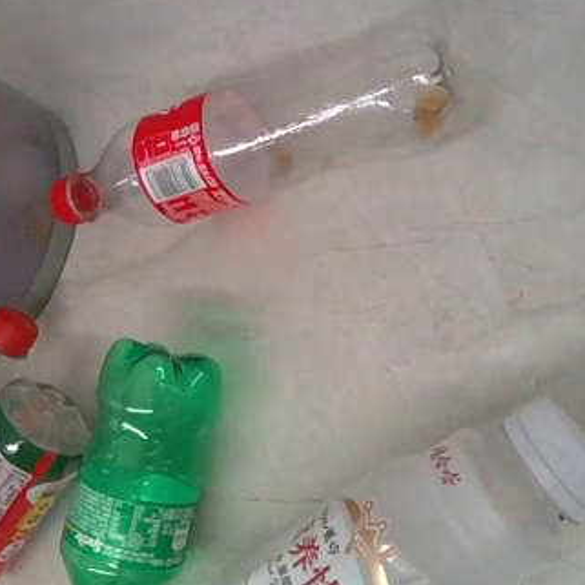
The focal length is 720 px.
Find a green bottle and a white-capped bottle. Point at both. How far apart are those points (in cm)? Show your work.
Green bottle: pixel (135, 492), depth ≈ 32.4 cm
White-capped bottle: pixel (387, 571), depth ≈ 23.9 cm
Offset in the image plane ≈ 9.6 cm
Depth offset = 32.4 - 23.9 = 8.5 cm
Distance = √(offset in the image plane² + depth offset²) = √(9.6² + 8.5²) = 12.8 cm
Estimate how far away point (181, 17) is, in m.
0.473
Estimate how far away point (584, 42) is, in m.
0.315
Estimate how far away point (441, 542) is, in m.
0.236
